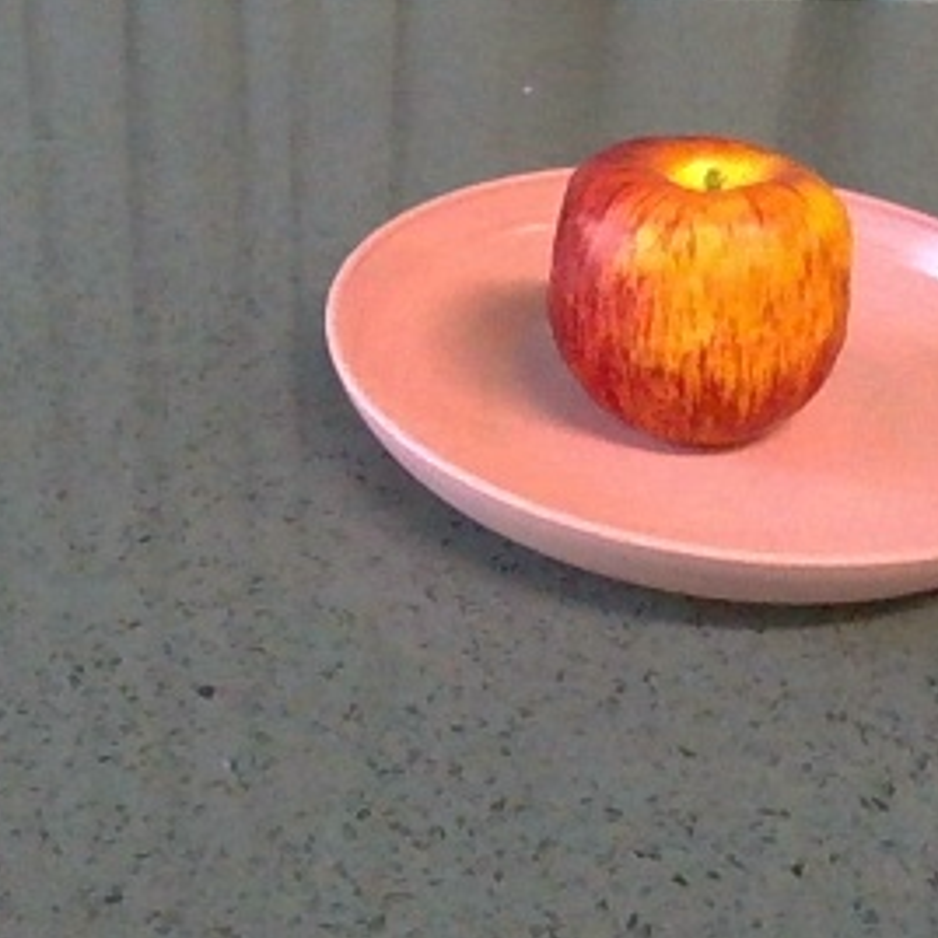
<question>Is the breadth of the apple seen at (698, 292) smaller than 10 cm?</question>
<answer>yes</answer>
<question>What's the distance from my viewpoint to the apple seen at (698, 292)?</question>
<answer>29.9 cm</answer>
